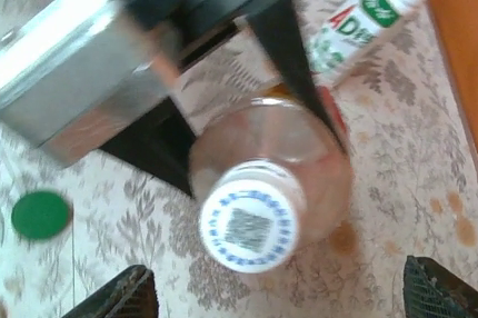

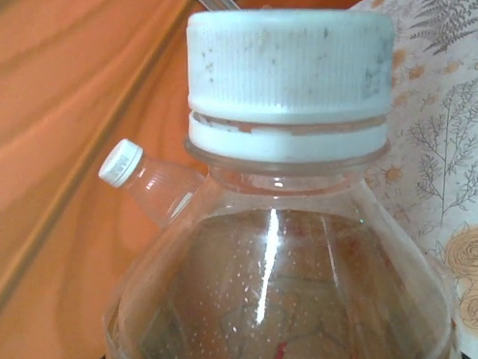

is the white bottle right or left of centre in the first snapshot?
right

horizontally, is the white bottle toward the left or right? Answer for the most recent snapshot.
left

